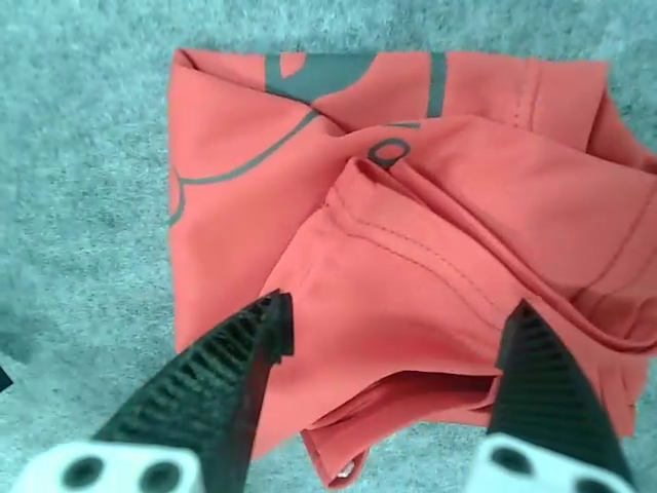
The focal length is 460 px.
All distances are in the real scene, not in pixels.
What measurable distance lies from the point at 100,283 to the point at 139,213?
38 millimetres

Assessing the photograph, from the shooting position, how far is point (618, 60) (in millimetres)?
141

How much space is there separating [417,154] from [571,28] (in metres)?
0.059

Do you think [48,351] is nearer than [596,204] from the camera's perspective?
No

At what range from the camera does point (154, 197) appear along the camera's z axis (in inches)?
6.76

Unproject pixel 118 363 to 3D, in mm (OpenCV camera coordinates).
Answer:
(-91, 55, 209)

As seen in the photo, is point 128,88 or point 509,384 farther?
point 128,88

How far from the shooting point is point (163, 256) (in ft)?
0.598

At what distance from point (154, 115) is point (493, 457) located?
0.142m

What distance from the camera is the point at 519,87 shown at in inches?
5.33

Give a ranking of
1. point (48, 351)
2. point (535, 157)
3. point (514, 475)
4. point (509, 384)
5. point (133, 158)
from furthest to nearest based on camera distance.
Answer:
point (48, 351) > point (133, 158) > point (535, 157) > point (509, 384) > point (514, 475)

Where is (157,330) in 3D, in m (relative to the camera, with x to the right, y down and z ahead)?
(-0.070, 0.038, 0.198)

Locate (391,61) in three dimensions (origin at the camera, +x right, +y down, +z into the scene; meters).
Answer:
(0.020, -0.053, 0.137)

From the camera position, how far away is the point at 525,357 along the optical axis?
10.2 centimetres

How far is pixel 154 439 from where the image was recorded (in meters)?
0.080

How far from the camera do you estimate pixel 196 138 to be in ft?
0.468

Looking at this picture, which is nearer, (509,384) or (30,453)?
(509,384)

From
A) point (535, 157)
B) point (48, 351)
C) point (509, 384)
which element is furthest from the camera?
point (48, 351)

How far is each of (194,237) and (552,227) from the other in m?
0.111

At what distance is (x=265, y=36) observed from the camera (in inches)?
5.71

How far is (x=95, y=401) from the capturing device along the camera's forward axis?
0.724 feet

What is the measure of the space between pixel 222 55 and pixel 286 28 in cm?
2.2
